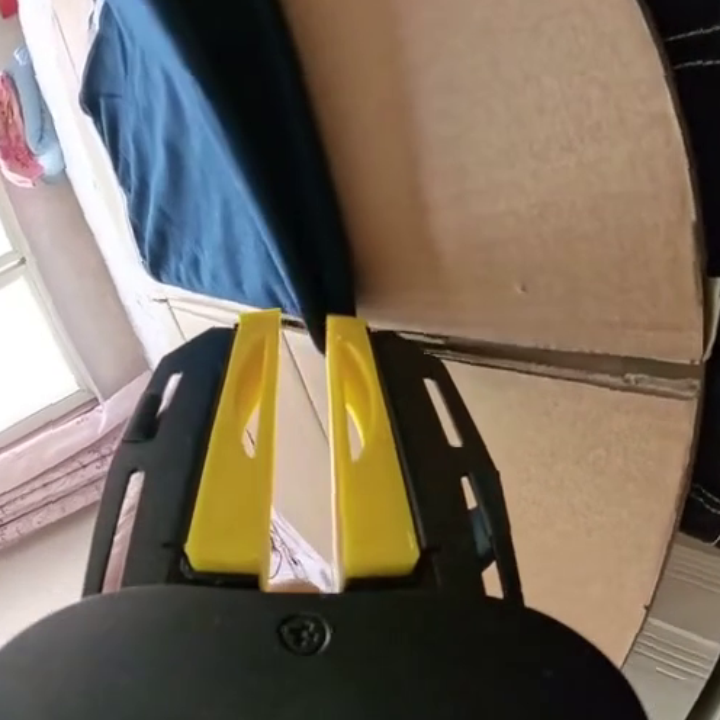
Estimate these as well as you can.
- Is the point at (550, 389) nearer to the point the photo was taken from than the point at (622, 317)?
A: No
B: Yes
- A: No
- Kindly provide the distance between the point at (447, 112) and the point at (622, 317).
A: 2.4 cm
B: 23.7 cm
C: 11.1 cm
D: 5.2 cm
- C: 11.1 cm
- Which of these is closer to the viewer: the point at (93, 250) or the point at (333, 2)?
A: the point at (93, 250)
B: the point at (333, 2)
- B: the point at (333, 2)
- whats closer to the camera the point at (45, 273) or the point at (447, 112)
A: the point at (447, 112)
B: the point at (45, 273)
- A: the point at (447, 112)
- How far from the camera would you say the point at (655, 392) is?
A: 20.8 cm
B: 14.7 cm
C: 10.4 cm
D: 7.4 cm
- B: 14.7 cm
